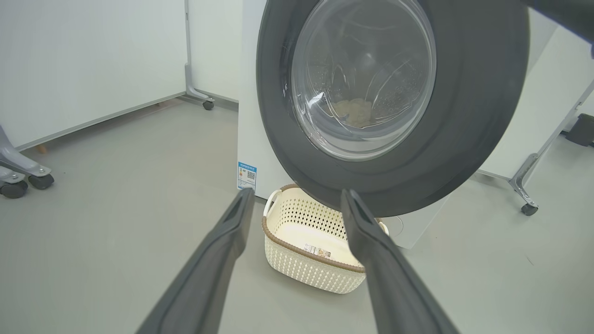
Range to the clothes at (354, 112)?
56.0 centimetres
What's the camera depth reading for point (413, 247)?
71.7 centimetres
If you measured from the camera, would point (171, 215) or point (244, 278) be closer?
point (244, 278)
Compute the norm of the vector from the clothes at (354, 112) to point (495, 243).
75.4 centimetres
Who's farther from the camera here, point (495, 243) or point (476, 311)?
point (495, 243)
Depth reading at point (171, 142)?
104.8 centimetres
